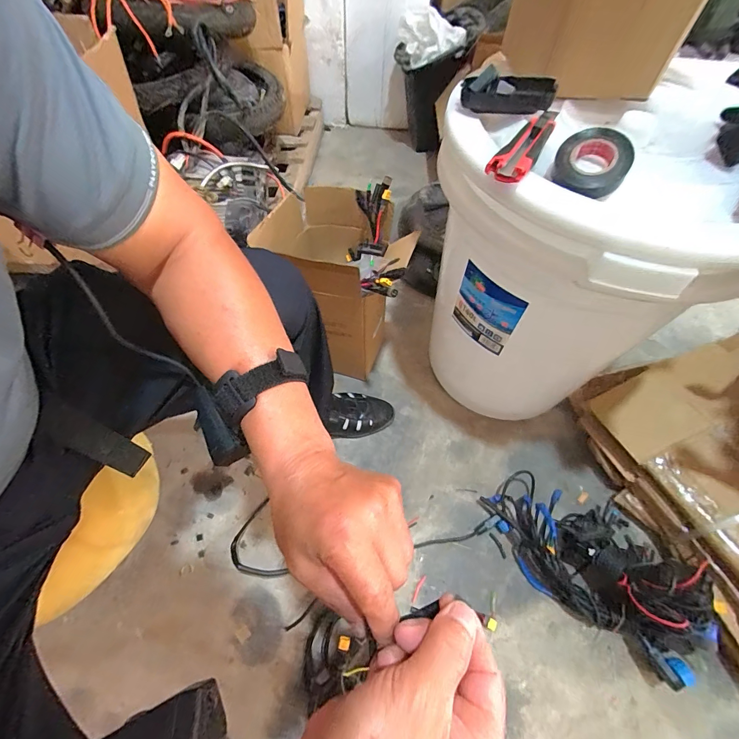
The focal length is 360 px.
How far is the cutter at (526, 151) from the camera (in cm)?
40.0
